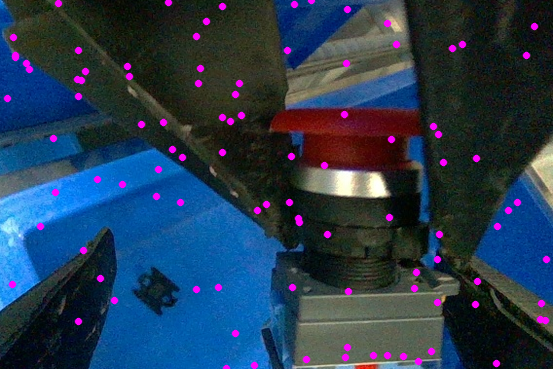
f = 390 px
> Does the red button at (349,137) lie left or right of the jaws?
Should be right.
